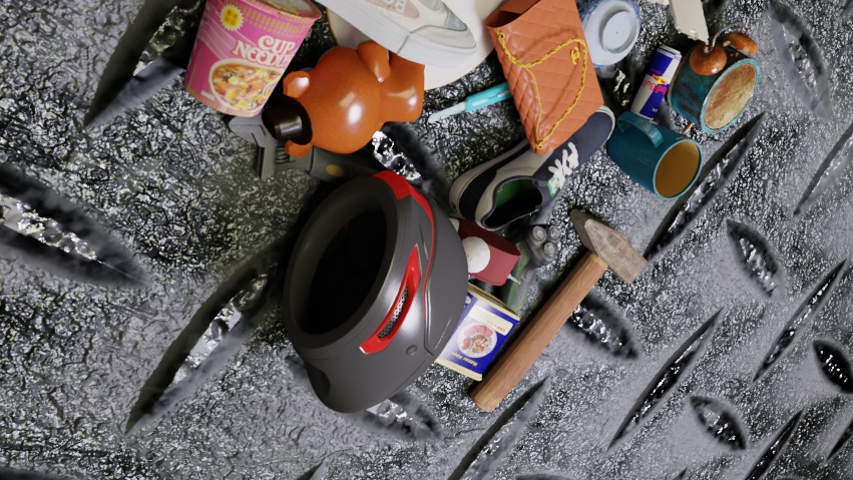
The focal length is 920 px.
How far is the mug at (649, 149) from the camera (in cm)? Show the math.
Endpoints: (609, 138), (697, 178)
True size ~ 12.2 cm
Size in the image = sqrt((697 - 609)**2 + (178 - 138)**2) = 97 px
Distance = focal length * true size / size in the image = 920 * 12.2 / 97 = 115.7 cm
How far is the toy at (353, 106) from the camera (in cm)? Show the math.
Endpoints: (275, 139), (419, 63)
True size ~ 15.6 cm
Size in the image = sqrt((419 - 275)**2 + (139 - 63)**2) = 163 px
Distance = focal length * true size / size in the image = 920 * 15.6 / 163 = 88.0 cm
